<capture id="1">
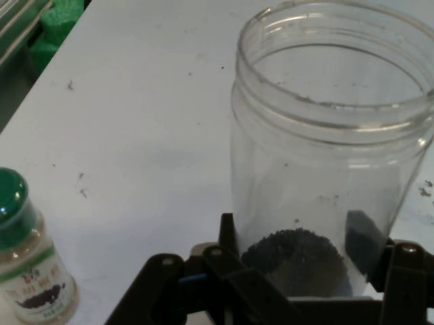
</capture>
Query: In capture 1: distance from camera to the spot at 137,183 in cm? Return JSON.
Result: {"value_cm": 33}
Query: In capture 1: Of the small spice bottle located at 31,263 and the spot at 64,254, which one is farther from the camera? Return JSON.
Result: {"value": "spot at 64,254"}
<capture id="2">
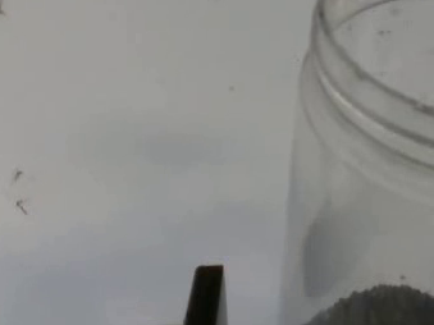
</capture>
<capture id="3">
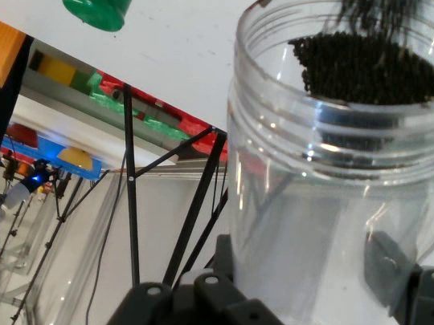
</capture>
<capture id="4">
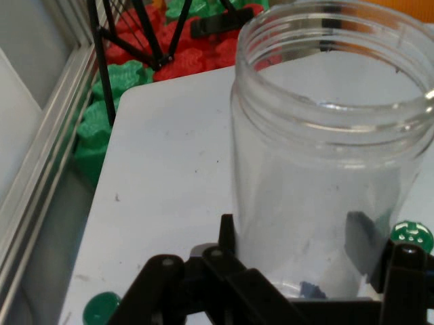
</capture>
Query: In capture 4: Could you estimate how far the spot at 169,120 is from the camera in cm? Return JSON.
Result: {"value_cm": 72}
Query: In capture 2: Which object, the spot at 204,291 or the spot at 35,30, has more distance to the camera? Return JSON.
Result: {"value": "spot at 35,30"}
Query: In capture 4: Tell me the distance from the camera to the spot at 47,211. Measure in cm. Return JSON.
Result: {"value_cm": 73}
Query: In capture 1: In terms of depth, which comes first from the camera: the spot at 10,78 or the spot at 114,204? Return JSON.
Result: {"value": "spot at 114,204"}
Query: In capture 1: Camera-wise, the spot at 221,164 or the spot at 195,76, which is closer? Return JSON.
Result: {"value": "spot at 221,164"}
